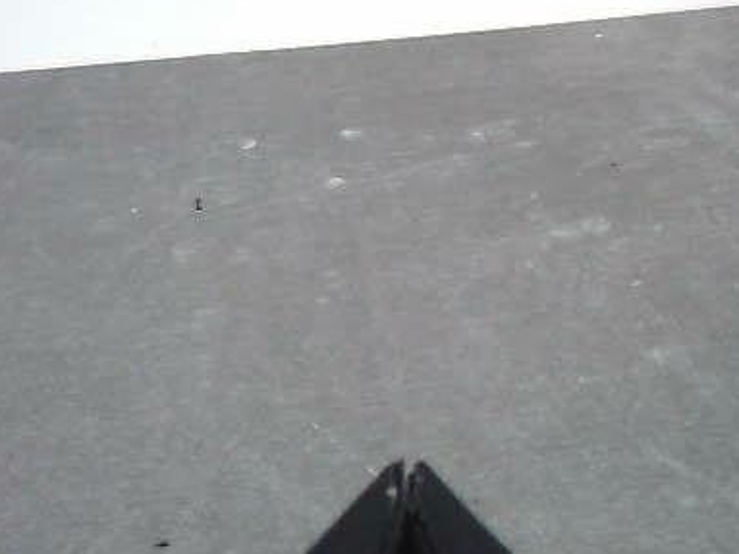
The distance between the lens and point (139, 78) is 671 millimeters.
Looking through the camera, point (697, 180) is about 473 millimeters away.
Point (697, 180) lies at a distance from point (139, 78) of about 413 millimeters.
